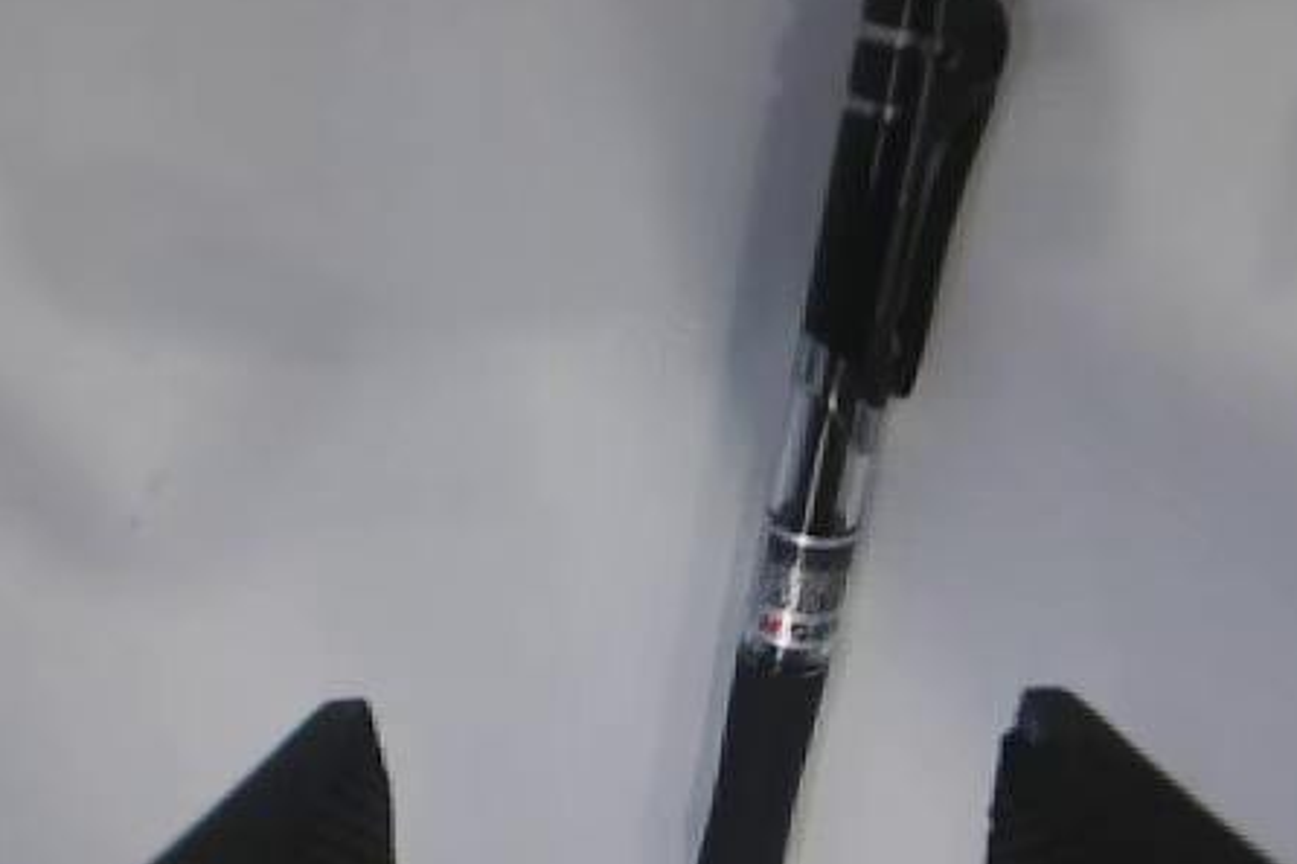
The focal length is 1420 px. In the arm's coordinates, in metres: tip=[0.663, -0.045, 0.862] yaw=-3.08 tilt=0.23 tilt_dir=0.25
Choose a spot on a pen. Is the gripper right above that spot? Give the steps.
Pen: at (932, 39)
Going straight down, the gripper lands at: (774, 448)
Error right in the image: about 0.015 m
Error up in the image: about 0.048 m
Image right, in the arm's axes = (cos(yaw), sin(yaw)) = (cos(-3.08), sin(-3.08)) = (-0.998, -0.062)
Image up, in the arm's axes = (-sin(yaw), cos(yaw)) = (0.062, -0.998)
Move = error right * image right + error up * image up = 0.015 * (-0.998, -0.062) + 0.048 * (0.062, -0.998) = (-0.012, -0.049) m
New position = tip + move = (0.663, -0.045) + (-0.012, -0.049) = (0.651, -0.094) m
Distance to move = sqrt((-0.012)^2 + (-0.049)^2) = 0.050 m
Lined up (within 0.02 m)? 0.050 >= 0.02, so no
